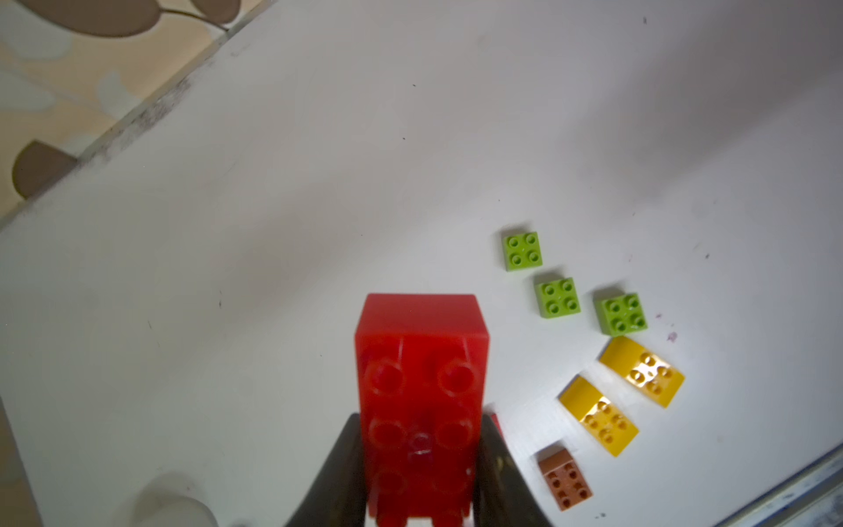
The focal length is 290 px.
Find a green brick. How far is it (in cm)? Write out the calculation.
Location: (522, 249)
Endpoints: (505, 254), (540, 248)
Span in pixels = sqrt((540 - 505)^2 + (254 - 248)^2) = 36 px
Real span ≈ 3.5 cm
Distance = focal length * real span / span in pixels = 290 * 3.5 / 36 = 28.2 cm
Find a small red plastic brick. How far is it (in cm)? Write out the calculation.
Location: (423, 335)
Endpoints: (361, 410), (481, 410)
Span in pixels = 481 - 361 = 120 px
Real span ≈ 3.0 cm
Distance = focal length * real span / span in pixels = 290 * 3.0 / 120 = 7.2 cm
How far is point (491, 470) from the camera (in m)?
0.071
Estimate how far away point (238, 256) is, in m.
0.348
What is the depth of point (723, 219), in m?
0.280
